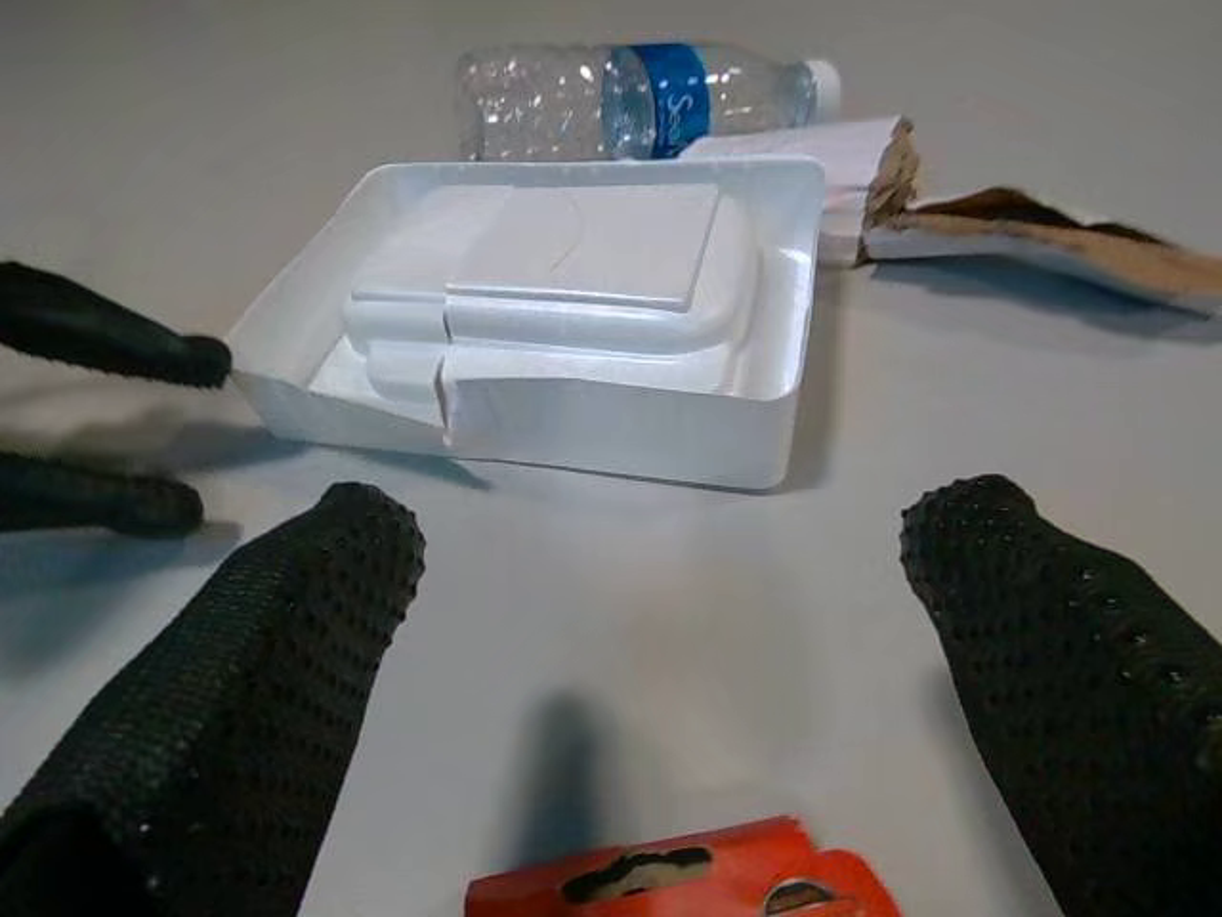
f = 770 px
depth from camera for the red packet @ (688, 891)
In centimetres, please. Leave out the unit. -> 10.9
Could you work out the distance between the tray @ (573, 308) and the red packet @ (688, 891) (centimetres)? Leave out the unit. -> 12.6
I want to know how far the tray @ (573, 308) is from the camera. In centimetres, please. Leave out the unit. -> 18.7
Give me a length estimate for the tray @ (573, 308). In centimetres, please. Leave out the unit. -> 14.7
